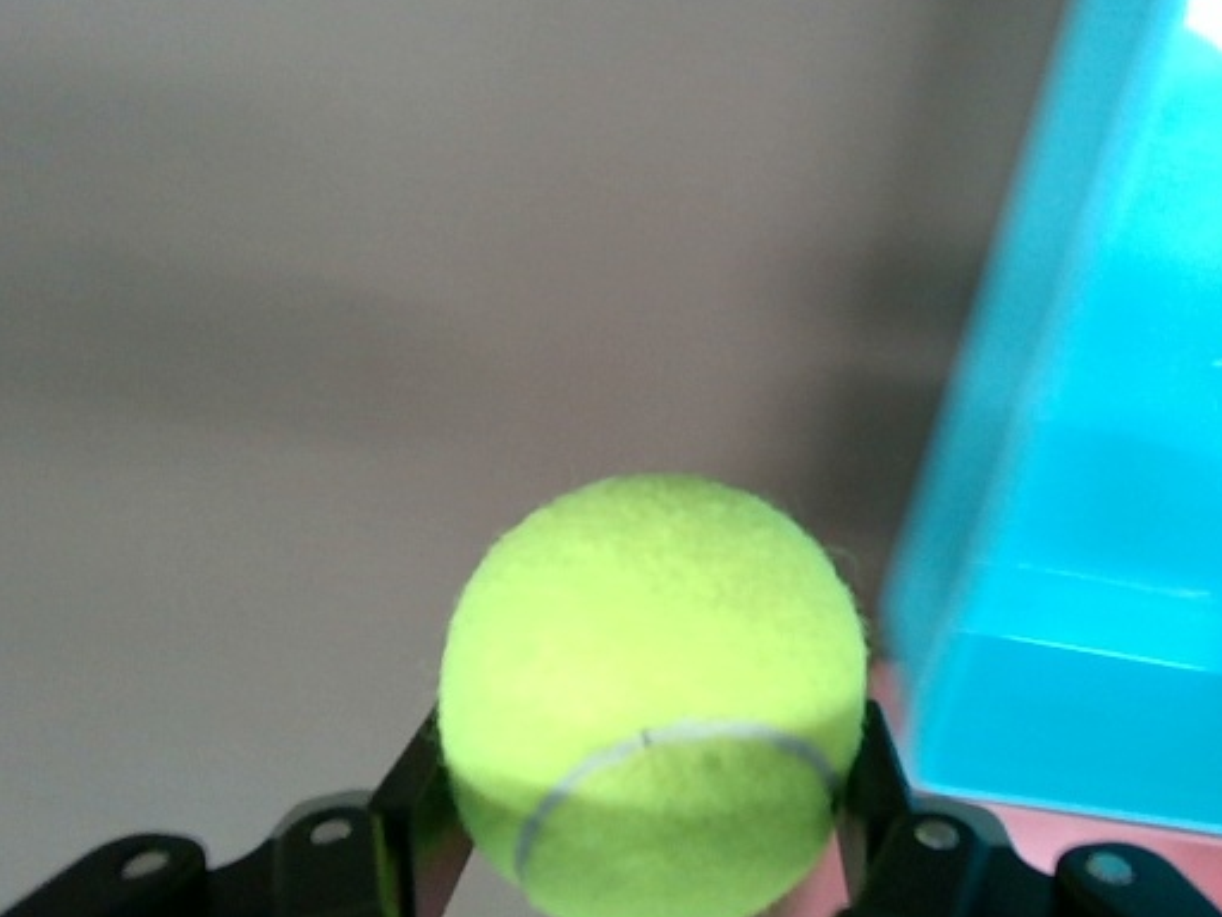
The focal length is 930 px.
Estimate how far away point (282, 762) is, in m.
0.46
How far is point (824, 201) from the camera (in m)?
0.37
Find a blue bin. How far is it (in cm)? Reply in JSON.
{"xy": [1185, 595], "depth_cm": 43.7}
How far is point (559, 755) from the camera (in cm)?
11.5
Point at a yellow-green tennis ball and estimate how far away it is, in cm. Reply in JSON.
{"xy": [655, 672], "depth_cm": 11.6}
